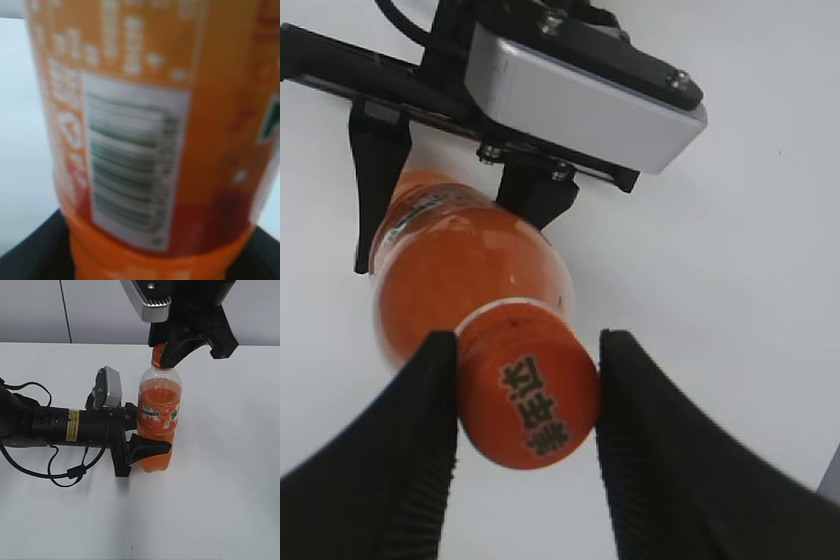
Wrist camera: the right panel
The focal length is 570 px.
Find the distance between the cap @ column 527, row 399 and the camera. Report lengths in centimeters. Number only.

11.3

